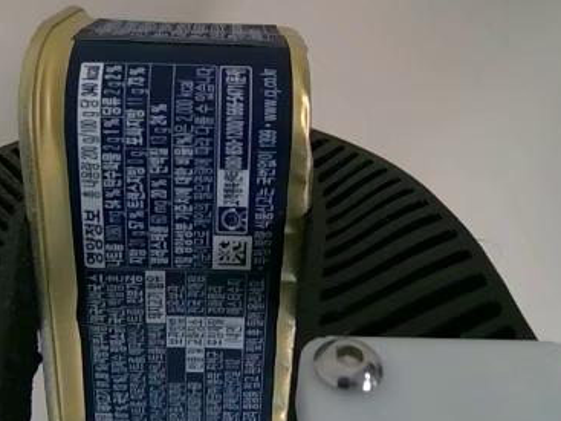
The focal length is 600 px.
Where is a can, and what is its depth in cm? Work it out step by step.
Pixel: (165, 130)
Opposite edges: (33, 235), (304, 228)
Size in pixels = √((304 - 33)² + (235 - 228)²) = 271 px
True size ≈ 4.6 cm
Depth = focal length × true size / size in pixels = 600 × 4.6 / 271 = 10.2 cm
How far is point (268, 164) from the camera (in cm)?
10.0
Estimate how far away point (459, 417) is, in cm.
6.1
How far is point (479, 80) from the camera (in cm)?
23.4
